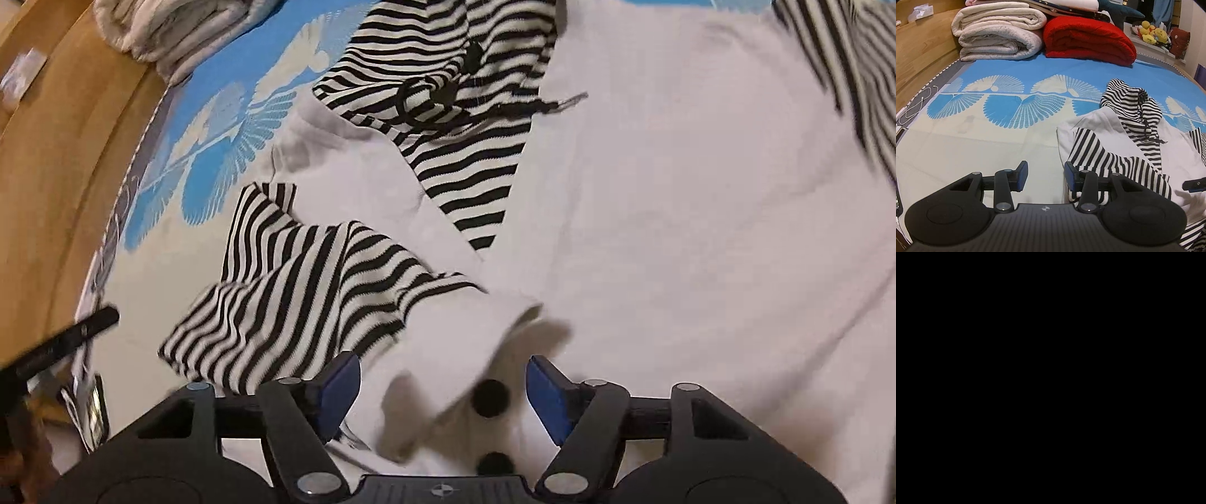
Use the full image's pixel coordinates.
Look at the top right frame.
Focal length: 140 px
sensor-to-red blanket @ (1086, 39) distance:
63.8 centimetres
range to the bed sheet @ (992, 135):
35.6 centimetres
camera depth of the black-and-white striped hood @ (1128, 101):
43.0 centimetres
